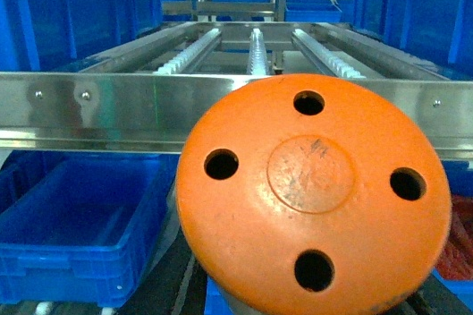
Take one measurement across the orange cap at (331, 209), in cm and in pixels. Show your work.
True size ≈ 5.1 cm
Opposite edges: (188, 137), (434, 261)
Size in the image = √((434 - 188)² + (261 - 137)²) = 275 px
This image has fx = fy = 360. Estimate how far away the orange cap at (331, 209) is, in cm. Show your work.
Distance = focal length · true size / size in the image = 360 · 5.1 / 275 = 6.7 cm
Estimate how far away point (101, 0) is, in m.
0.65
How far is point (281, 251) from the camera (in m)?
0.06
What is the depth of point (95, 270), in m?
0.73
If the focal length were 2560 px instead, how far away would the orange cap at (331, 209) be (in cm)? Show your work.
Distance = focal length · true size / size in the image = 2560 · 5.1 / 275 = 47.5 cm
